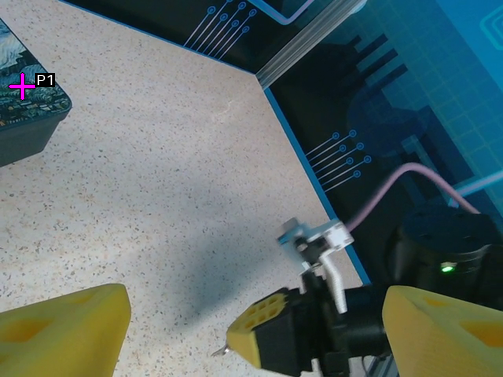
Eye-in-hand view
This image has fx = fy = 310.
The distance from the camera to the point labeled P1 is 25 centimetres.
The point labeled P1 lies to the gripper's left.
